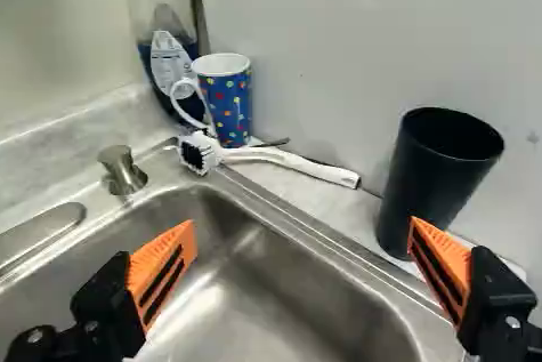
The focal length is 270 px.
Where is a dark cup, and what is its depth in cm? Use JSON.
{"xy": [420, 194], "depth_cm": 25.3}
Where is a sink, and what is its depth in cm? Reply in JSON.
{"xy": [267, 319], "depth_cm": 45.6}
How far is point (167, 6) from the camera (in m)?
0.403
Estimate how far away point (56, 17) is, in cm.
34.5
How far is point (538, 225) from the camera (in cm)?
33.2
